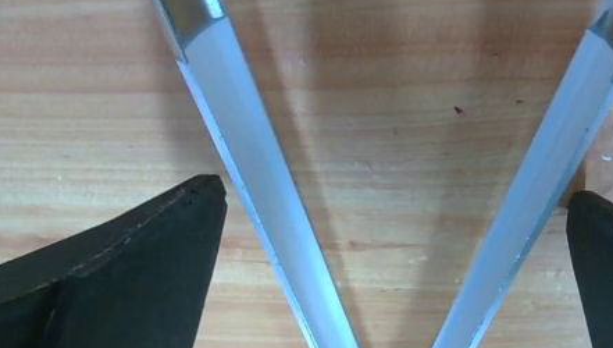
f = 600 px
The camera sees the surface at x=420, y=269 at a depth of 0.168 m.
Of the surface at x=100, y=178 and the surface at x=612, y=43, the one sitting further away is the surface at x=100, y=178.
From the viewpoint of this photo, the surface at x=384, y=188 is 0.154 m away.
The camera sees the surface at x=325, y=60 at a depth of 0.136 m.
